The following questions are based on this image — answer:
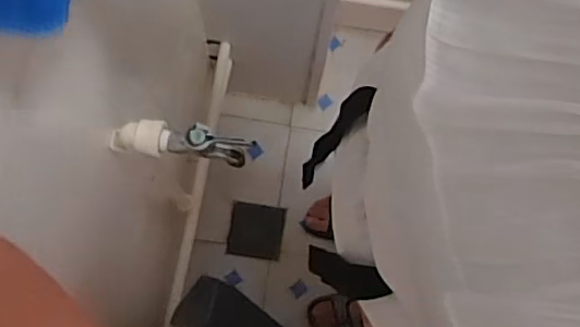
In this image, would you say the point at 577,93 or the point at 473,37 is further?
the point at 473,37

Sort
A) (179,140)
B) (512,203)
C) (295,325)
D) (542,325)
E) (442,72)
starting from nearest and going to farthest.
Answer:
(542,325) → (512,203) → (442,72) → (179,140) → (295,325)

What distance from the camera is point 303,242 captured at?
145.1 centimetres

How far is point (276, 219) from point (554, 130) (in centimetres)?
120.9

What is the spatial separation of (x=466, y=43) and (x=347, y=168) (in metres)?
0.269

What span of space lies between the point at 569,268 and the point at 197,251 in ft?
4.037

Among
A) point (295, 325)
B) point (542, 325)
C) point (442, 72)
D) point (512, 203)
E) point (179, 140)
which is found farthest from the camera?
point (295, 325)

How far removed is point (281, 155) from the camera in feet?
4.880

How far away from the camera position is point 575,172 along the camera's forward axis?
231mm

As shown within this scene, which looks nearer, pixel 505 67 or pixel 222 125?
pixel 505 67

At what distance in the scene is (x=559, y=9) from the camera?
0.230 metres

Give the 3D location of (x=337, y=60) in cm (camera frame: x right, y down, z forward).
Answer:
(12.1, -26.2, 156.5)

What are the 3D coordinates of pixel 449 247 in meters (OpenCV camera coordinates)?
(0.071, 0.038, 0.274)

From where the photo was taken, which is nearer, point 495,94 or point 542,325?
point 542,325

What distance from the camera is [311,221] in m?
1.423

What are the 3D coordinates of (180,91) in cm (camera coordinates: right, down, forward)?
(-23.2, -15.4, 130.6)

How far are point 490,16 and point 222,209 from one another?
121.6cm

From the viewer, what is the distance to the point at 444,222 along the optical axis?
0.918ft

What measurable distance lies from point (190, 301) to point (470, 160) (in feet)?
0.479

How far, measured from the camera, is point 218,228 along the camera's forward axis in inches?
56.29

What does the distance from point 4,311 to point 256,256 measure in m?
1.211

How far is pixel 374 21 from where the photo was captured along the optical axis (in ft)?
4.932

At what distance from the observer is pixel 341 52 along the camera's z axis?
1543mm
